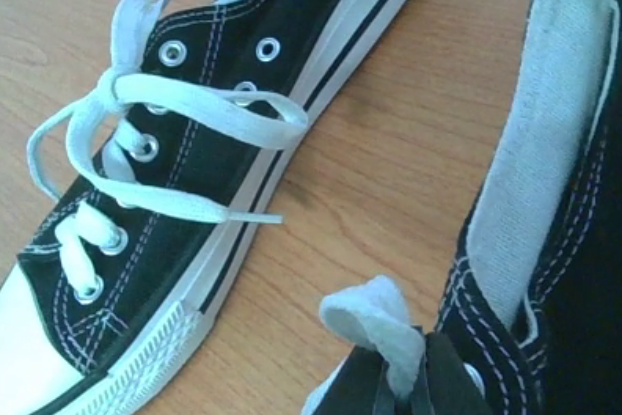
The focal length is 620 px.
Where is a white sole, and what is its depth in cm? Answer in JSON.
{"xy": [179, 324], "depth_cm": 20.6}
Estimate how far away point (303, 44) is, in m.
0.215
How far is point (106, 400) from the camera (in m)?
0.200
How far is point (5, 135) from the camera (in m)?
0.342
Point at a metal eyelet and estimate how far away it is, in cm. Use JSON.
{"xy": [171, 54], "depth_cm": 21.8}
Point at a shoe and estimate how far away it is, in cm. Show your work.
Pixel: (117, 288)
Edges: (88, 93), (265, 204)
Size in pixels = √((265 - 88)² + (204 - 93)²) = 209 px
Physical size ≈ 7.1 cm
Depth = focal length · physical size / size in pixels = 620 · 7.1 / 209 = 21.1 cm
